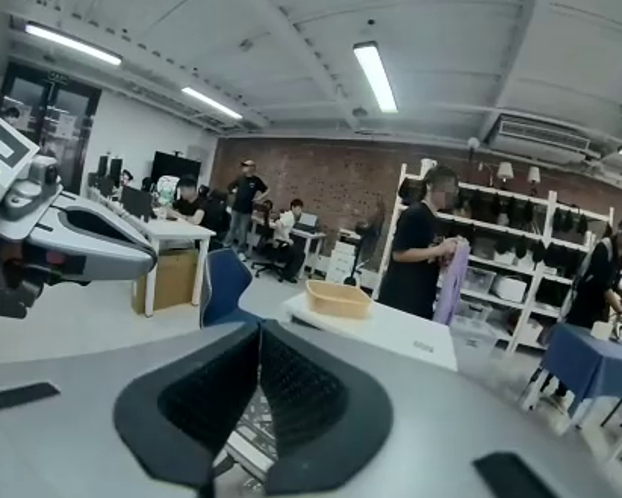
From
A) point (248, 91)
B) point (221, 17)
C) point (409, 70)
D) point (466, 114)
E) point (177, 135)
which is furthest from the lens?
point (177, 135)

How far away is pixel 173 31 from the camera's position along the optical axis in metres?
1.578

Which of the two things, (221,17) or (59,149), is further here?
(59,149)

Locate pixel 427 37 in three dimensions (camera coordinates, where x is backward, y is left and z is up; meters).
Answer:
(-1.498, -1.155, 1.822)

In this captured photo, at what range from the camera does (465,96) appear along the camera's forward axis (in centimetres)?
226.6

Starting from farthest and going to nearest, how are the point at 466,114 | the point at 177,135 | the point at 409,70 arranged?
the point at 177,135 → the point at 466,114 → the point at 409,70

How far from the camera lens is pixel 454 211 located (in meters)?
2.802

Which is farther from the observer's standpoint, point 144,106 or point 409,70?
point 144,106

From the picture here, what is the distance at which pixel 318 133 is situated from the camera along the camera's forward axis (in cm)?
394.6

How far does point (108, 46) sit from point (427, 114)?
4506 millimetres

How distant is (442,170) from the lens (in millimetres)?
1213

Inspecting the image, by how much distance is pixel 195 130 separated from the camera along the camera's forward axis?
4.425 meters

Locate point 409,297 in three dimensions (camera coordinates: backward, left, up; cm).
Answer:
(-128.7, -55.1, -27.6)

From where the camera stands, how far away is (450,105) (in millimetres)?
2281

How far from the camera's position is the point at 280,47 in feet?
6.470

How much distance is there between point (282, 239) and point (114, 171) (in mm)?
2496

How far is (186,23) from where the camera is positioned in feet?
4.890

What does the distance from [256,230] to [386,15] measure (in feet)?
11.556

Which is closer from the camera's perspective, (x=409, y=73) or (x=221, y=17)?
(x=221, y=17)

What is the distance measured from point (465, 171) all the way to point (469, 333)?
227.2 cm

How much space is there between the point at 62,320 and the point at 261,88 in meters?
3.803

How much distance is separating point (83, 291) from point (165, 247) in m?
0.912

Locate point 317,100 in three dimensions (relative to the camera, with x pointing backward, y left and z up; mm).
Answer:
(-3218, -168, 2332)
